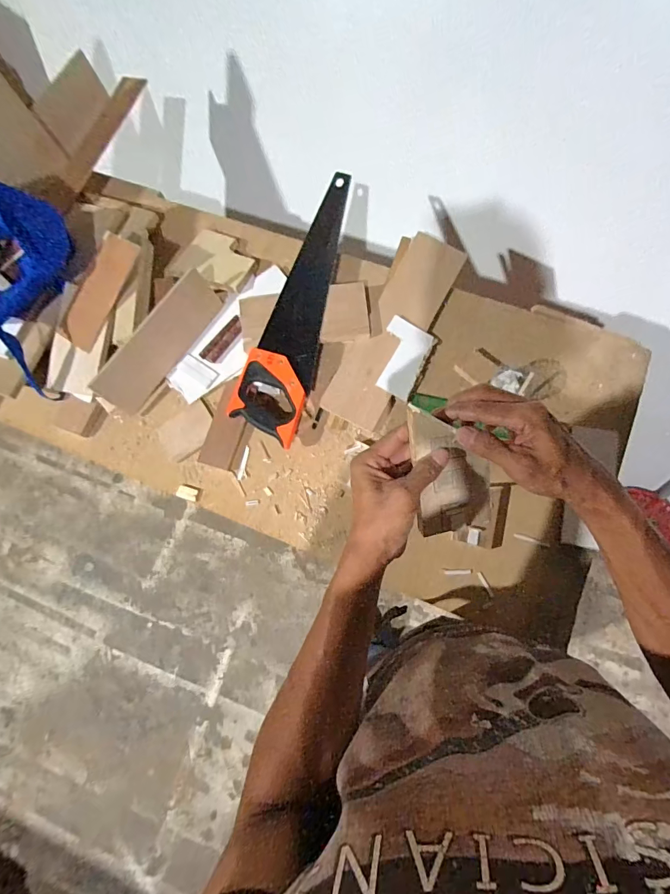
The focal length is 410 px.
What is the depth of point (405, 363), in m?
0.716
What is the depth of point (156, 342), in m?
0.695
